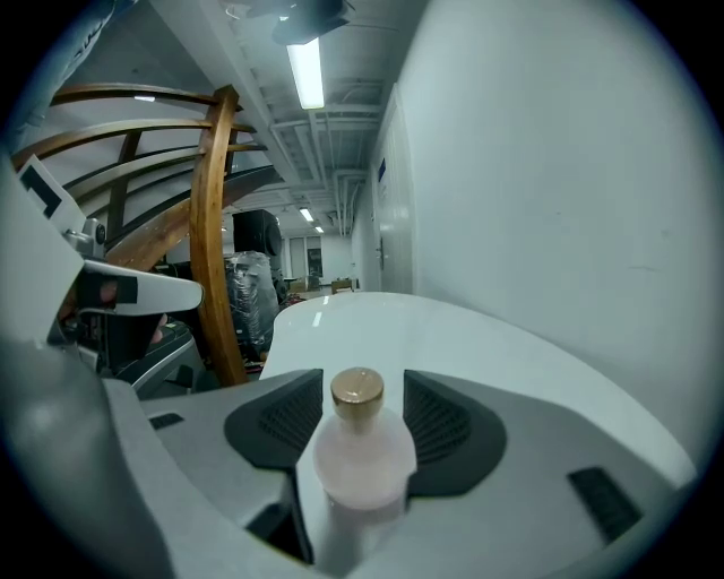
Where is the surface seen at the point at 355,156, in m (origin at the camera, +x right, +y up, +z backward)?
(-0.089, 1.806, -1.979)

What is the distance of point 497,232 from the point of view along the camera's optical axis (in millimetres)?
356

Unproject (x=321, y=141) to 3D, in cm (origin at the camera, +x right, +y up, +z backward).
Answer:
(-48.3, 177.5, -165.3)

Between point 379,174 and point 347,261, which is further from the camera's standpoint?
point 347,261

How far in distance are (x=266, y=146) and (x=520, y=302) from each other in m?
2.382

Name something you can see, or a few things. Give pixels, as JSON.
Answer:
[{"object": "bottle", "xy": [360, 452]}, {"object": "table", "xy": [375, 318]}]

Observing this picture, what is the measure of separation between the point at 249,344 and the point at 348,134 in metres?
2.388

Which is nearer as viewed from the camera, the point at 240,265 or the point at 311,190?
the point at 240,265

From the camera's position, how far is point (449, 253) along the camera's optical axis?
57.9 centimetres

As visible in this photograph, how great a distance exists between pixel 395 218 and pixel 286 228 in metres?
3.013

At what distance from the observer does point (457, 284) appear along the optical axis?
547 mm

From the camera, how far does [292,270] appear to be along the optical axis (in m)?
3.765

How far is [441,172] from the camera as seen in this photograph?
54.3cm

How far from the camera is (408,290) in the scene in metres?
1.026

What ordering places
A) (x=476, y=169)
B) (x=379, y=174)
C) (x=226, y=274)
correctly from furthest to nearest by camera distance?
(x=379, y=174), (x=226, y=274), (x=476, y=169)

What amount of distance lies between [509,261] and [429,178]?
516mm

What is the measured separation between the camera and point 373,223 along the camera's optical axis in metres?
1.805

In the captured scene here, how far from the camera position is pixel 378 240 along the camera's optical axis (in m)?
1.734
